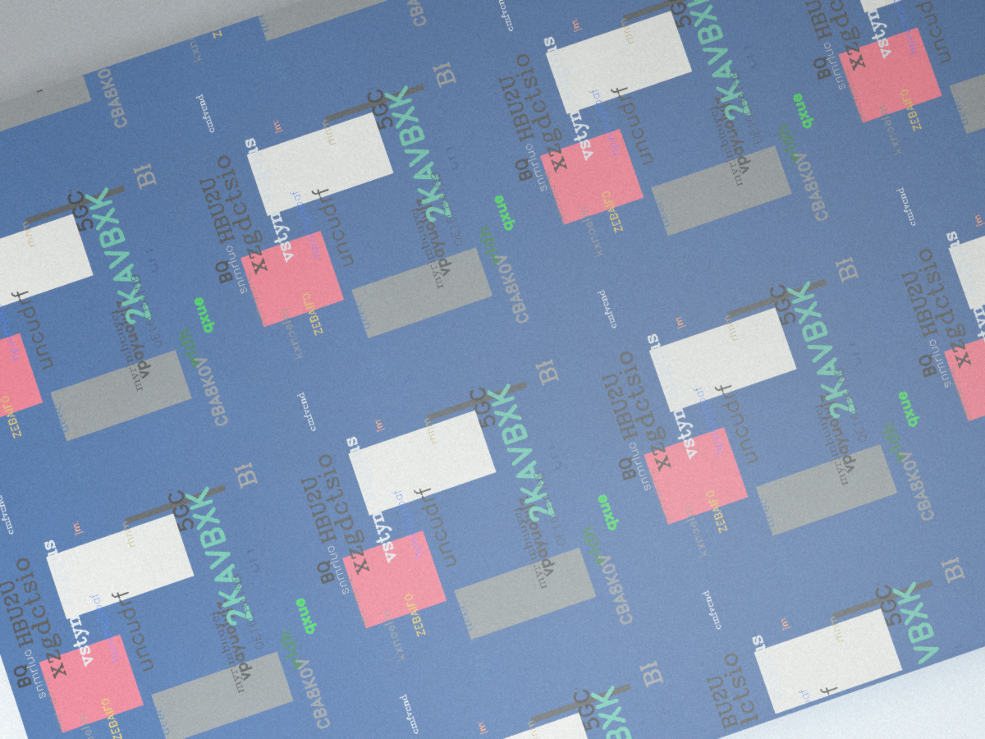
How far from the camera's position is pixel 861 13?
2.227 feet

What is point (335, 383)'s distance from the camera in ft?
2.208

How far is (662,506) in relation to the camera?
26.41 inches

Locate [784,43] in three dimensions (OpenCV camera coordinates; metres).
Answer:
(0.059, -0.066, 0.678)

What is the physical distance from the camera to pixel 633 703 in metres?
0.668

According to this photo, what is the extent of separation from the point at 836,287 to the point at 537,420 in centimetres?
6.6

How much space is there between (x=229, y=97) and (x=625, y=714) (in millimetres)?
147

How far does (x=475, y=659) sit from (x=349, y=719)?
28mm

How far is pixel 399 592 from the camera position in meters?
0.670

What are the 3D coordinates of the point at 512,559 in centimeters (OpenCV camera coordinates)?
(0.4, 3.8, 67.0)

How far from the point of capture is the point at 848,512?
671mm

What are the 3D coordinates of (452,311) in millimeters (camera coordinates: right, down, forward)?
(-8, -12, 674)

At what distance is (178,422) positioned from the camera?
0.672 meters

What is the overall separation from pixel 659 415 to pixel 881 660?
66 millimetres

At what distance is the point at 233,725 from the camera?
66.7 centimetres

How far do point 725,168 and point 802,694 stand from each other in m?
0.106

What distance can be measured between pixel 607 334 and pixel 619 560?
0.045m

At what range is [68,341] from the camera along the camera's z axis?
674 millimetres
